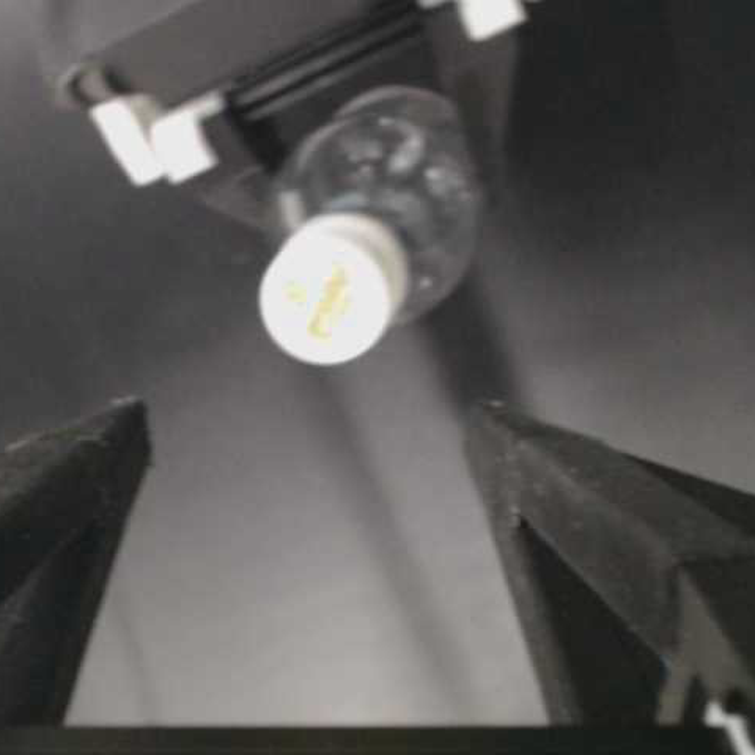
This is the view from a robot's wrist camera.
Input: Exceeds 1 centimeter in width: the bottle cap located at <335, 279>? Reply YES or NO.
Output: YES
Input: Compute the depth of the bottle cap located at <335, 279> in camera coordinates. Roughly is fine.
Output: Roughly 0.24 meters.
